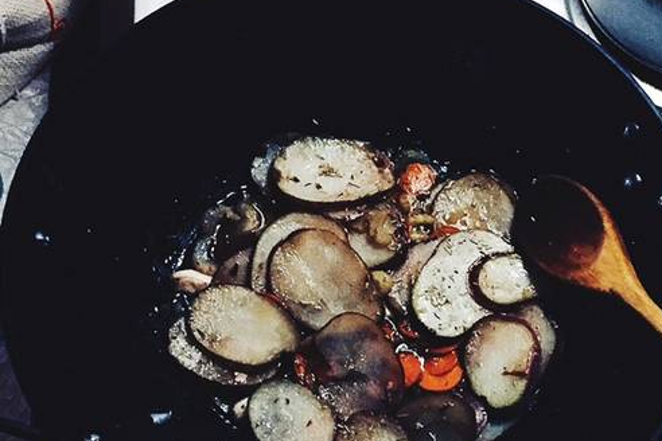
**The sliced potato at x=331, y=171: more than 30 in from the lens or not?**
yes

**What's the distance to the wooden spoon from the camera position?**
35.2 in

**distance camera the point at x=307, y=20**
37.5 in

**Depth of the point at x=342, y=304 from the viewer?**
38.2 in

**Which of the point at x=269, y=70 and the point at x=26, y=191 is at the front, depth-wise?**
the point at x=26, y=191

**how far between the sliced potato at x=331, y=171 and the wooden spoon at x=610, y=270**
8.8 in

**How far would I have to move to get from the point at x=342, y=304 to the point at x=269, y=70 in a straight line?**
6.7 in

